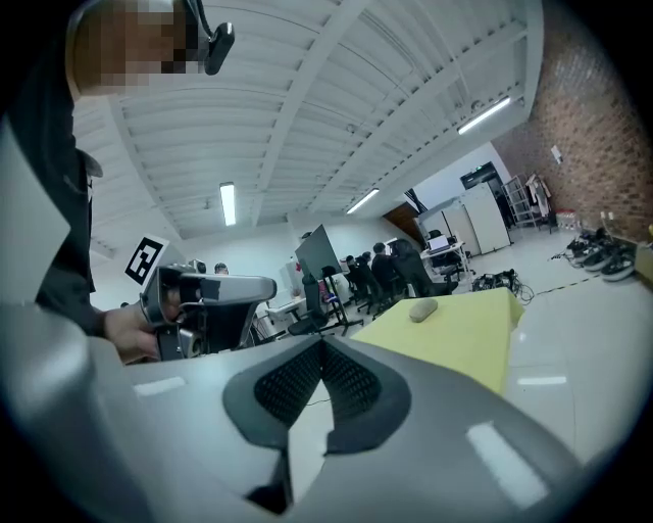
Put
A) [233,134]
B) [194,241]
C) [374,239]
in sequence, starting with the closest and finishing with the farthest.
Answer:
[233,134]
[194,241]
[374,239]

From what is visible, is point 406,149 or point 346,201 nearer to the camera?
point 406,149

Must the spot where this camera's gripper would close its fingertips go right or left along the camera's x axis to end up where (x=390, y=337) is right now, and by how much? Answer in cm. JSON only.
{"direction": "right", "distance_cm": 27.1}

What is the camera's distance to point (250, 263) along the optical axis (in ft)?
10.80

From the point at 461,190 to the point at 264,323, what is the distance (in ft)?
24.90

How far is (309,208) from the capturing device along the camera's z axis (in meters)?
4.12

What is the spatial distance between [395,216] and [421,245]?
57.83 inches

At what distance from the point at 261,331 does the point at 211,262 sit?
6.078 ft

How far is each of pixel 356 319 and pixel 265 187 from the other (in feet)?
9.53

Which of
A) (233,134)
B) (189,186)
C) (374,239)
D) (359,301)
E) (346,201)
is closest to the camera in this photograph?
(233,134)

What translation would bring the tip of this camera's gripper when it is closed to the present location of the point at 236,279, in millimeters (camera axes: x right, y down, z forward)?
(-81, -35, 32)

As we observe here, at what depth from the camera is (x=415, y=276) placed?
4.936 feet

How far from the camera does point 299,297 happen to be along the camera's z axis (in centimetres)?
267.0

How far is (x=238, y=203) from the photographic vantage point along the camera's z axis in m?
2.75

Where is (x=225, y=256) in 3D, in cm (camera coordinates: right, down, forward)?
(-219.8, -8.3, 305.8)

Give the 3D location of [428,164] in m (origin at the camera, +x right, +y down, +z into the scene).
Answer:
(2.533, -2.363, 3.020)

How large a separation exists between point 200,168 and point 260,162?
0.87 metres

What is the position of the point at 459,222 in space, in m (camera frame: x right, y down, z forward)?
(3.822, -1.096, 3.493)

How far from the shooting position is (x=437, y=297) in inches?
28.04

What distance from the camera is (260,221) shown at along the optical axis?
12.114 feet

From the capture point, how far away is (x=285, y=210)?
3.85 m

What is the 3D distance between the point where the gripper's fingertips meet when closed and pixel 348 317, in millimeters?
3249

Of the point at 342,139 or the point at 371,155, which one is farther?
the point at 371,155

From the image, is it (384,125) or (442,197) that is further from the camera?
(442,197)

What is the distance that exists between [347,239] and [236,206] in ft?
10.26

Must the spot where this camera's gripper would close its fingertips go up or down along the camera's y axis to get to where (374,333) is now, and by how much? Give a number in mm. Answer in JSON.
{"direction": "down", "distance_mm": 280}

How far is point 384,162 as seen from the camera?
3.02 m
